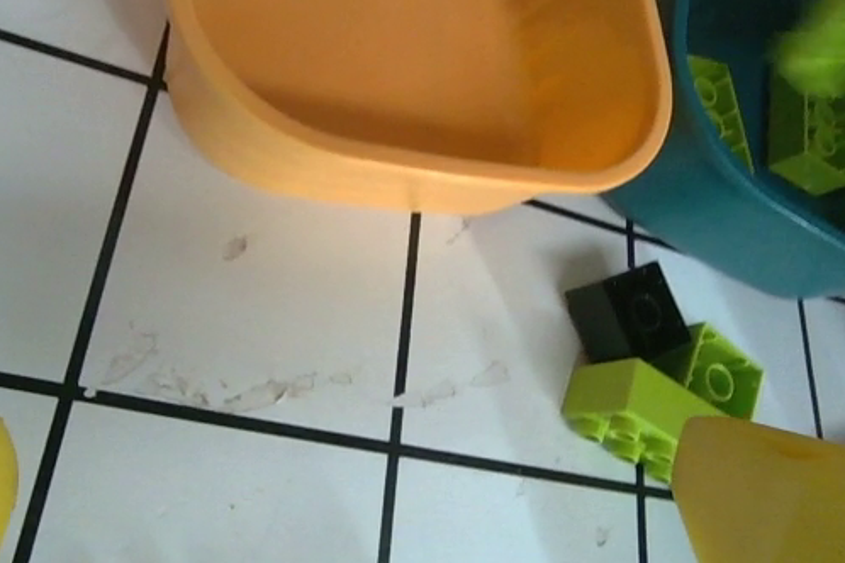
With a forward move of 20 centimetres, do the fingertips end up beyond where they'd be level with the small green brick at (620, 404)? Answer yes or no. Answer: Yes
Tell me which way the small green brick at (620, 404) should move sideways to be centred in the frame. Answer: Left
